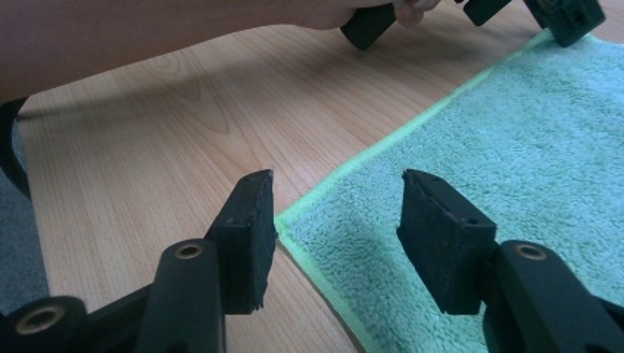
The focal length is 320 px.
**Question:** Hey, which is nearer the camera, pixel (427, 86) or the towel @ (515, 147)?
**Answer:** the towel @ (515, 147)

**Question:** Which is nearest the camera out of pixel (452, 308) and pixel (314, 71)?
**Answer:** pixel (452, 308)

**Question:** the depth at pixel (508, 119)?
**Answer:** 6.8 inches

